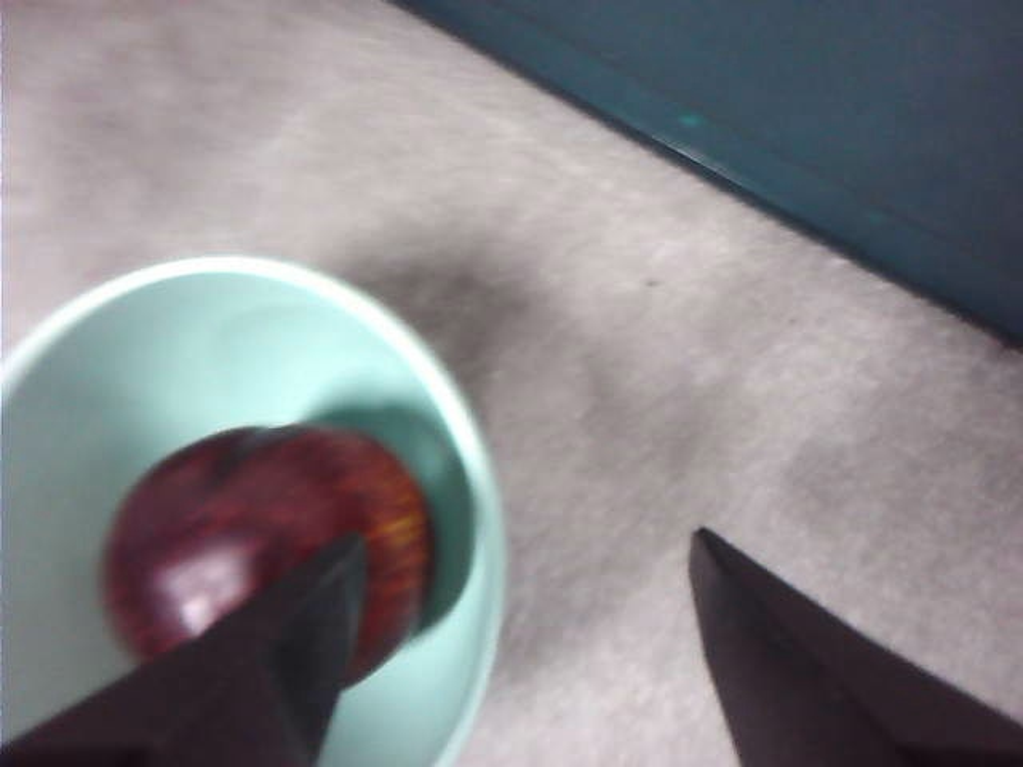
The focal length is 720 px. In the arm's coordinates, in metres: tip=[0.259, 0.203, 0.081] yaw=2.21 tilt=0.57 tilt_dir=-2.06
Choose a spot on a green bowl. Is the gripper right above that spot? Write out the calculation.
Green bowl: pixel (179, 352)
Where the gripper would land: (584, 533)
Gap right in the picture: about -0.088 m
Gap up in the picture: about 0.041 m
Picture right, in the arm's axes = (cos(yaw), sin(yaw)) = (cos(2.21), sin(2.21)) = (-0.597, 0.803)
Picture up, in the arm's axes = (-sin(yaw), cos(yaw)) = (-0.803, -0.597)
Move = gap right * picture right + gap up * picture up = -0.088 * (-0.597, 0.803) + 0.041 * (-0.803, -0.597) = (0.020, -0.095) m
New position = tip + move = (0.259, 0.203) + (0.020, -0.095) = (0.279, 0.108) m
Distance to move = sqrt(0.020^2 + (-0.095)^2) = 0.097 m
Lined up (within 0.02 m)? 0.097 >= 0.02, so no
